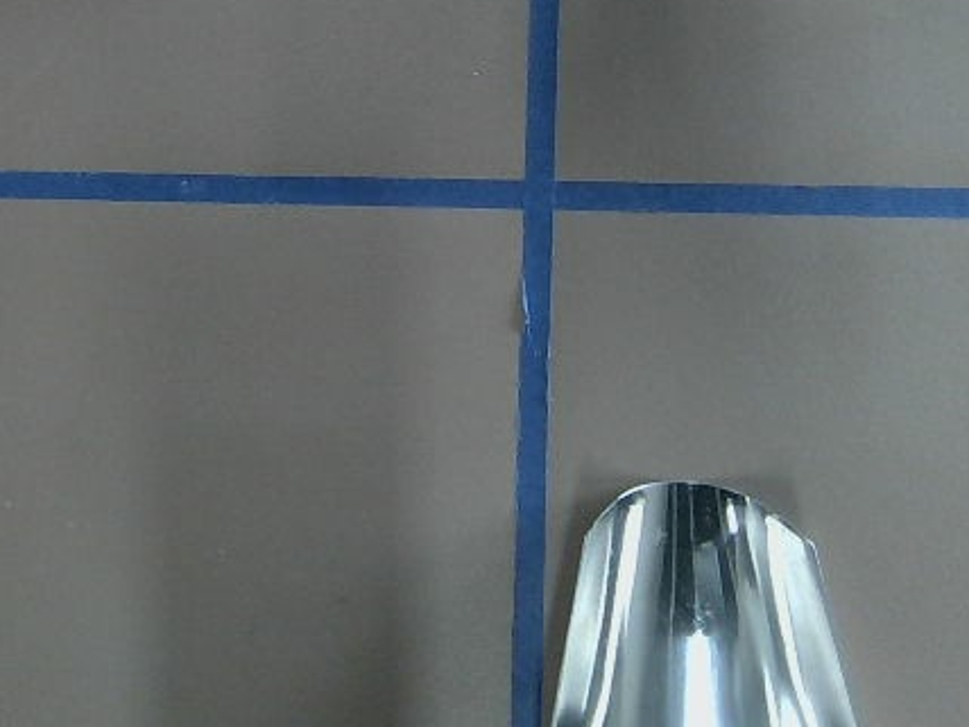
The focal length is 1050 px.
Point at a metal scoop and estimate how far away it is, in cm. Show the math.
Location: (702, 666)
Opposite edges: (569, 631), (829, 631)
Size in the image = 829 − 569 = 260 px
Physical size ≈ 8.0 cm
Distance from the camera = focal length × physical size ÷ size in the image = 1050 × 8.0 ÷ 260 = 32.3 cm
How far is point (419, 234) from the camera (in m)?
0.36
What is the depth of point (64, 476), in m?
0.36
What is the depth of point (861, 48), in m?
0.35
